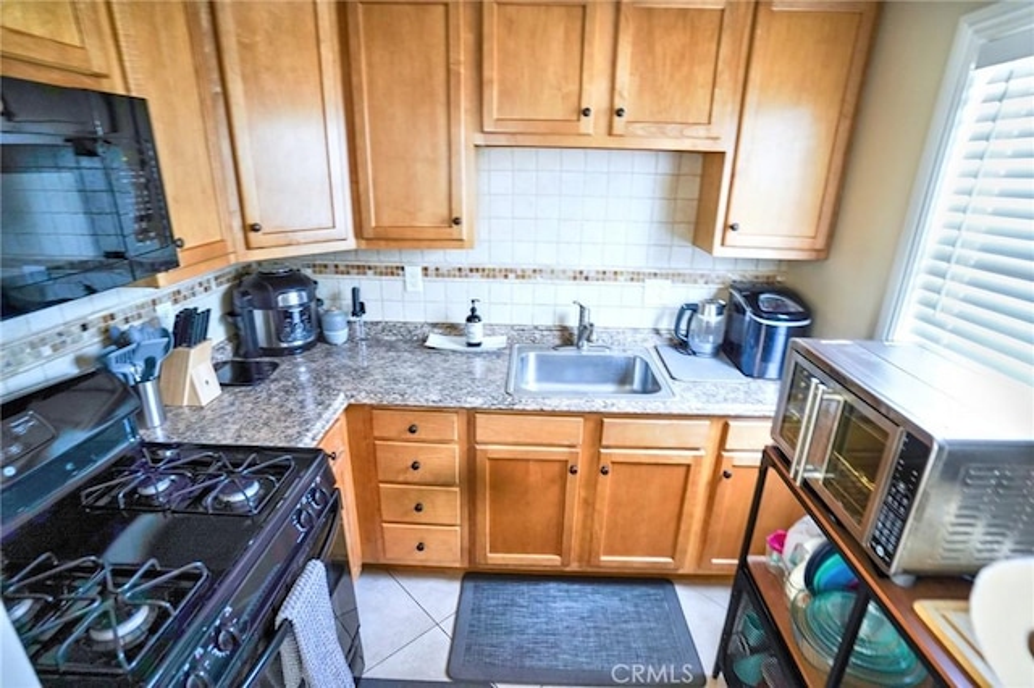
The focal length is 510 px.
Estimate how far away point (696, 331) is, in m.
2.082
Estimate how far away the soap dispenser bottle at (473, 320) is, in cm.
212.7
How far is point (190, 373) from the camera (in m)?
1.584
